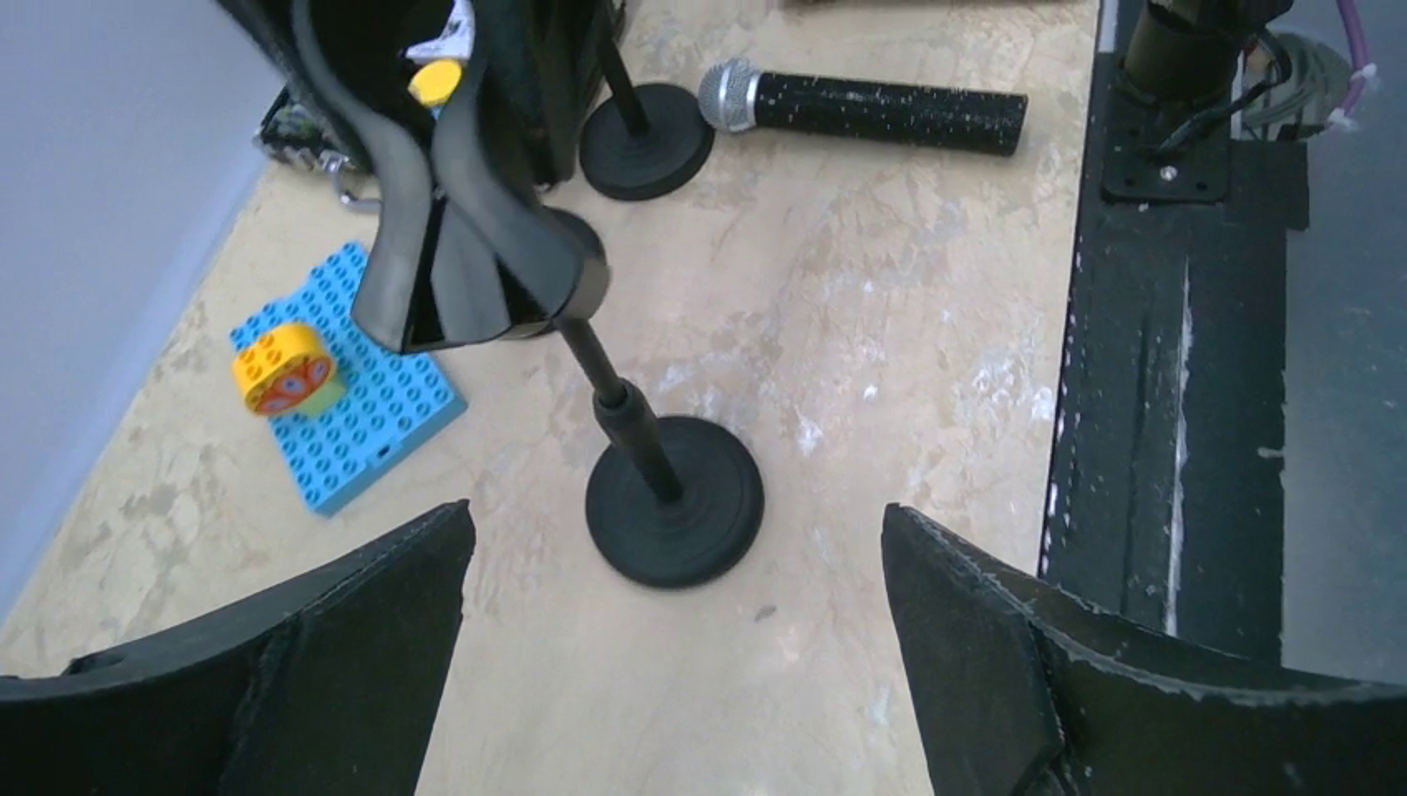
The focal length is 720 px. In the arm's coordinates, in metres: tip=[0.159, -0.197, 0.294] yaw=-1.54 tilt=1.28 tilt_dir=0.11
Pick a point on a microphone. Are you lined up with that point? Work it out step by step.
Microphone: at (749, 98)
Where the gripper would land if lowered straight down: (820, 652)
Offset right in the picture ≈ -0.023 m
Offset up in the picture ≈ 0.376 m
Picture right, in the arm's axes = (cos(yaw), sin(yaw)) = (cos(-1.54), sin(-1.54)) = (0.031, -1.000)
Picture up, in the arm's axes = (-sin(yaw), cos(yaw)) = (1.000, 0.031)
Move = offset right × picture right + offset up × picture up = -0.023 × (0.031, -1.000) + 0.376 × (1.000, 0.031) = (0.375, 0.035) m
New position = tip + move = (0.159, -0.197) + (0.375, 0.035) = (0.534, -0.162) m
Distance to move = √(0.375² + 0.035²) = 0.377 m
Lined up (within 0.02 m)? 0.377 ≥ 0.02, so no
